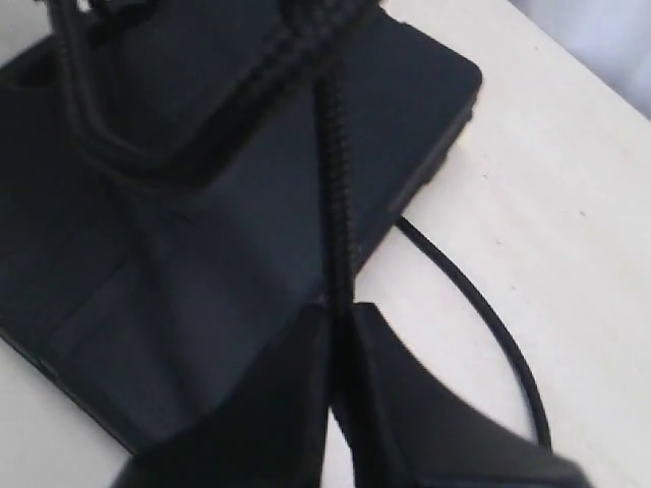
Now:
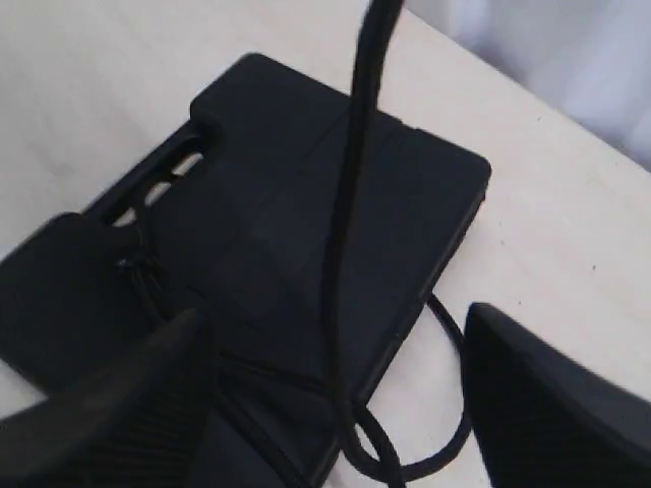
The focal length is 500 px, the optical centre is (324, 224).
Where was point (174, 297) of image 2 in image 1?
[94, 173]
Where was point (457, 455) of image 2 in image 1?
hidden
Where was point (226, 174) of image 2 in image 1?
[177, 47]
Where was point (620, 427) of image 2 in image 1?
on the gripper
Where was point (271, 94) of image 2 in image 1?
out of view
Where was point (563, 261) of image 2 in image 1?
[550, 203]
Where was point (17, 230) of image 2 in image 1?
out of view
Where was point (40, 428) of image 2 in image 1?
on the gripper
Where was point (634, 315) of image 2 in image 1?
[619, 266]
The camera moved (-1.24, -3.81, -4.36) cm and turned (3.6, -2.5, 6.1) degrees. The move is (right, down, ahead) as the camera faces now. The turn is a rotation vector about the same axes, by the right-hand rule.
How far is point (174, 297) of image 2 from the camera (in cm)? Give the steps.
In image 1: (94, 173)
Lens distortion: small
Without the rotation = (94, 173) rotated by (-3.6, 2.5, -6.1) degrees = (118, 228)
Shift in y = 228 - 297 = -69 px
Pixels from centre = 228 - 224 = 4 px
Depth = (focal length × move down - pixels from centre × move ahead) / shift = (500 × (-3.81) - 4 × (-4.36)) / (-69) = (-1905 - (-17.44)) / (-69) = -1887.56 / (-69) = 27.4 cm
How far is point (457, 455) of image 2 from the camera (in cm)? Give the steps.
In image 1: hidden, so can't triangulate
Estimated depth ≈ 29.4 cm
